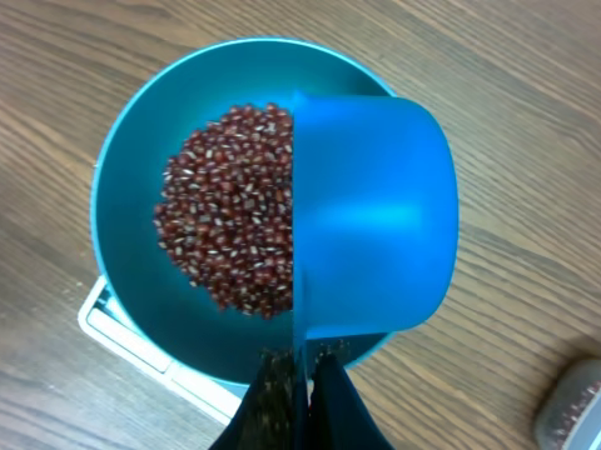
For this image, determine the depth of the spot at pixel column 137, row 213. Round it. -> About 9 in.
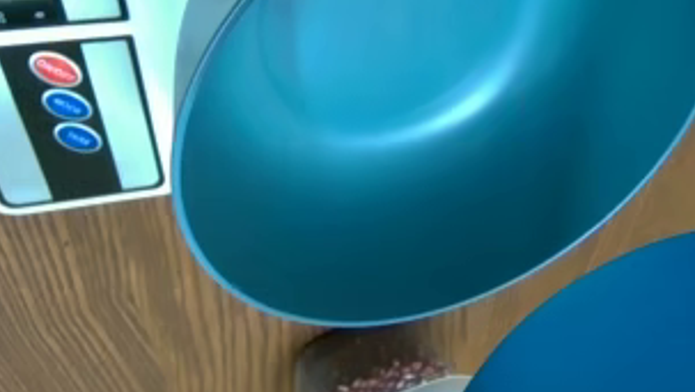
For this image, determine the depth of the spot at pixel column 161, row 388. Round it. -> About 17 in.
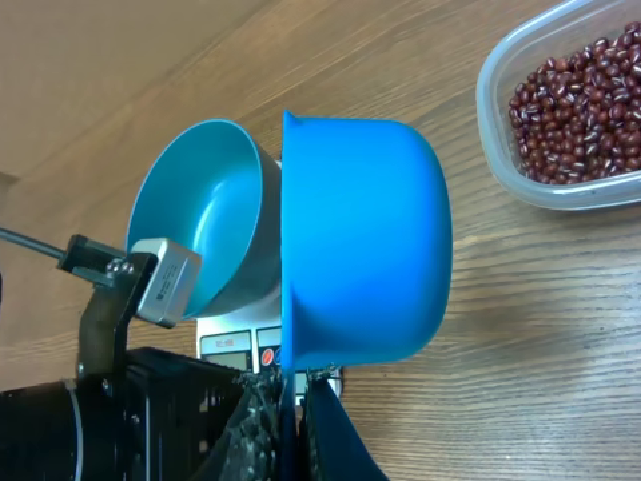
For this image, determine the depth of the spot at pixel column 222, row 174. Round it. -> About 16 in.
